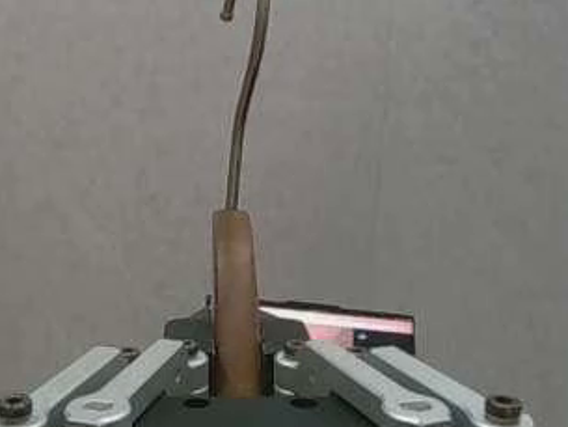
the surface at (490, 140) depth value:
4.7 ft
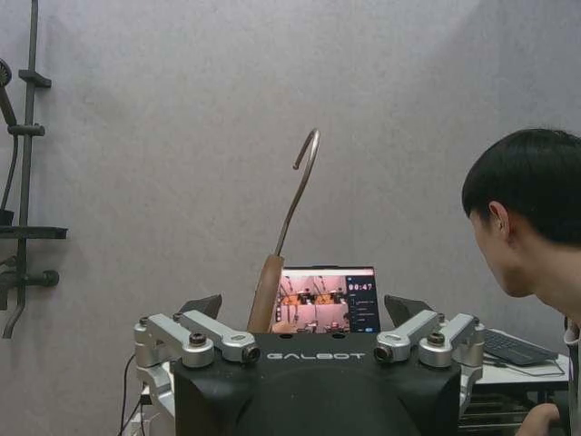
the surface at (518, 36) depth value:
4.5 ft
